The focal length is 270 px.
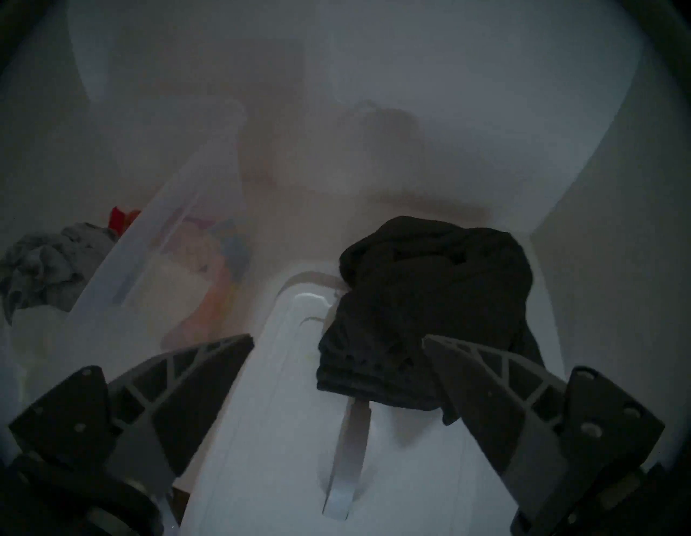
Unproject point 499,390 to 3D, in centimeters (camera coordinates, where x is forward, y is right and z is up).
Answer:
(6.6, 4.3, -3.4)

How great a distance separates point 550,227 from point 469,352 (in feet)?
1.688

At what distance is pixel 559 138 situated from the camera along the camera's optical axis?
0.345m

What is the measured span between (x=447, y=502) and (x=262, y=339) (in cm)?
29.3

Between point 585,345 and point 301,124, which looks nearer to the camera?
point 585,345

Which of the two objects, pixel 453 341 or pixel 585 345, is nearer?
pixel 453 341

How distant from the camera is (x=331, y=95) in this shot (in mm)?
380

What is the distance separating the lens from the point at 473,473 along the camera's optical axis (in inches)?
10.28

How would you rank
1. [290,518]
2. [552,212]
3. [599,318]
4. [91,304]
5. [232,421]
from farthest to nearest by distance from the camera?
[552,212] > [599,318] > [232,421] > [290,518] > [91,304]

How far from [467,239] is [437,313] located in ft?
0.540

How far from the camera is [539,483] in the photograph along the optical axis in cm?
4.8

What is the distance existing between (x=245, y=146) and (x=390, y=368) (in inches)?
17.95

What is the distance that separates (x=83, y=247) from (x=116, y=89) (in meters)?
0.370

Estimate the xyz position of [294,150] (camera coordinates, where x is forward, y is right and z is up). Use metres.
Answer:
(0.470, -0.086, 0.210)

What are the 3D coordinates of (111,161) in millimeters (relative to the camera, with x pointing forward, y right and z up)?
(469, -485, 218)

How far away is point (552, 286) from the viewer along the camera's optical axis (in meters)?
0.417

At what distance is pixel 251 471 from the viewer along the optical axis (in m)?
0.251

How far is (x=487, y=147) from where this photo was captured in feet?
1.291

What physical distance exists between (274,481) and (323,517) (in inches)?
2.52

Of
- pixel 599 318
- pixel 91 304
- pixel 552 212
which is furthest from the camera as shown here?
pixel 552 212

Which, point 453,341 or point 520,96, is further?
point 520,96

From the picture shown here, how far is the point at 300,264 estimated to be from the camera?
429 mm

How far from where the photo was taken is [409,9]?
0.879ft
